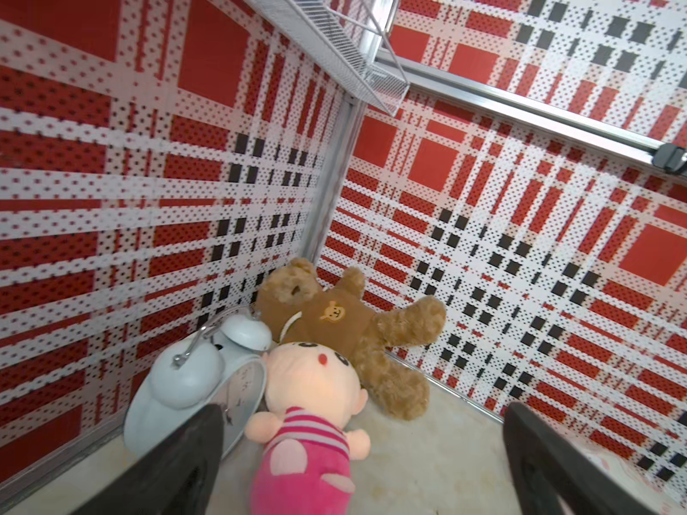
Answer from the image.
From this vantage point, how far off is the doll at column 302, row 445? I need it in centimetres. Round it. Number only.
26
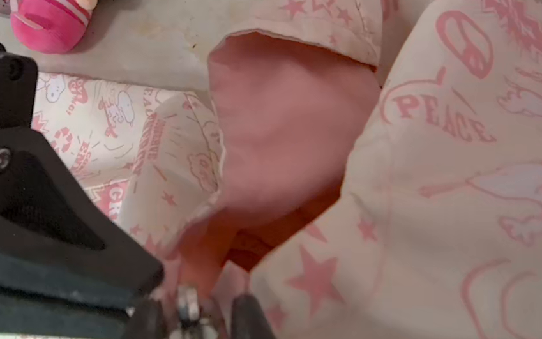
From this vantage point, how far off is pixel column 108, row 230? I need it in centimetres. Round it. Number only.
12
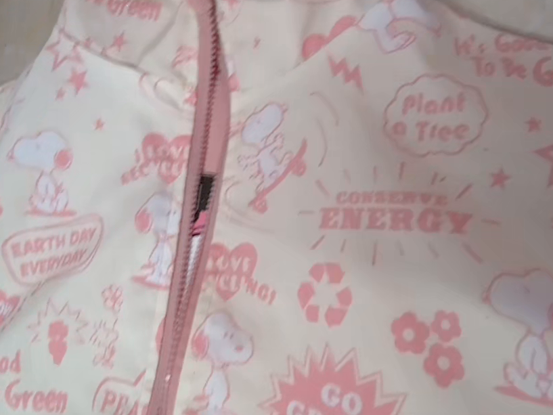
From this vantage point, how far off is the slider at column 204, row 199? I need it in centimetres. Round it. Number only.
27
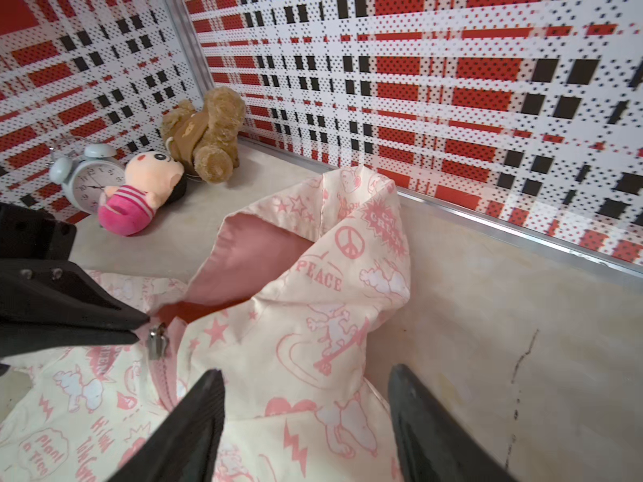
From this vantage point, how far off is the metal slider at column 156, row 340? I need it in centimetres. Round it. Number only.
15
